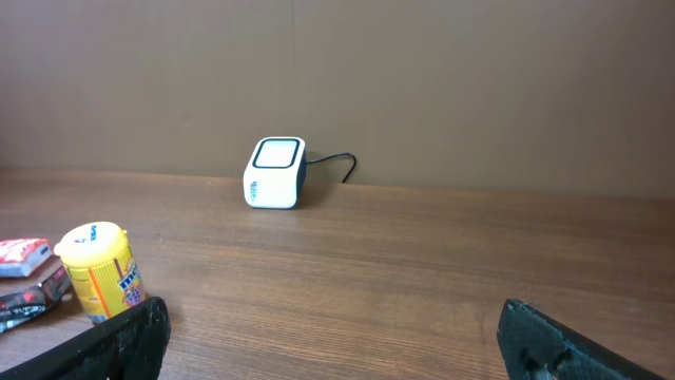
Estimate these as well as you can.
What is the true 3D distance from the scanner at pixel column 275, row 173 to the spot at column 436, row 263, in mm?
=> 280 millimeters.
At what distance from the camera does the scanner at pixel column 275, row 173 appear, in mm?
=> 551 millimeters.
Need to know how much deeper the spot at column 196, row 160 is than the spot at column 556, row 144. Use mm.
=> 156 millimeters.
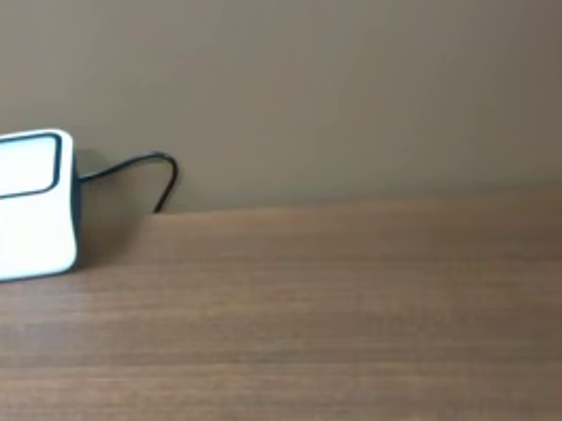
What is the true 3D distance from the spot at column 375, row 290 to the spot at column 128, row 402, in mm?
=> 191 millimeters.
At what distance from the camera does the spot at column 128, row 402 appear, in mm?
=> 397 millimeters.
Need to know how much deeper the spot at column 22, row 100 is than the spot at column 109, row 351. Use mm.
=> 170 millimeters.
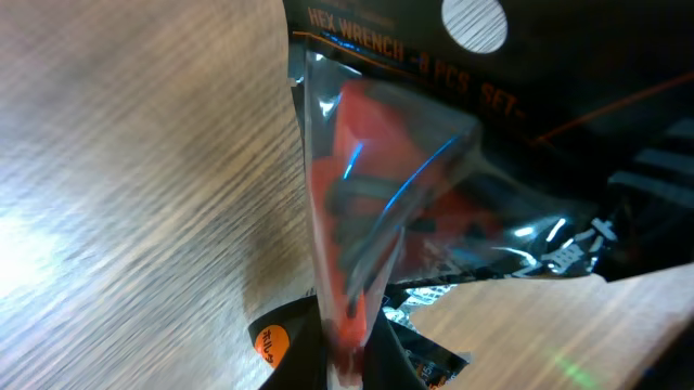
What is the true 3D distance from the spot at column 363, row 302 to the spot at column 295, row 124, in mm?
=> 67 millimeters.
At what distance from the camera does the spot at column 220, row 113 appear, in mm?
=> 111 millimeters.
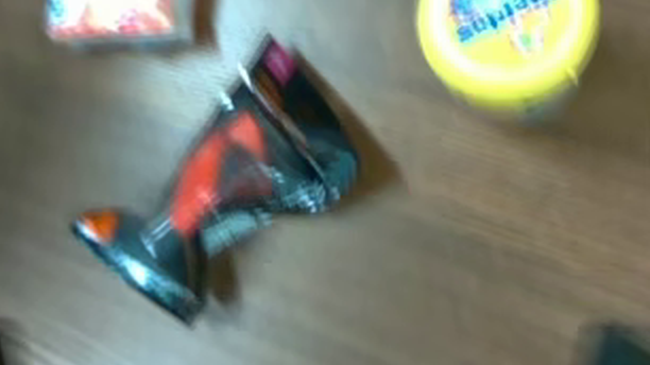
What is the true 3D distance from the crumpled black-and-red wrapper at pixel column 221, row 179 to the yellow round tub at pixel column 508, row 15, in mm?
=> 149 millimeters.
At what distance from the camera does the crumpled black-and-red wrapper at pixel column 221, row 179 appear, in mm?
=> 308 millimeters.
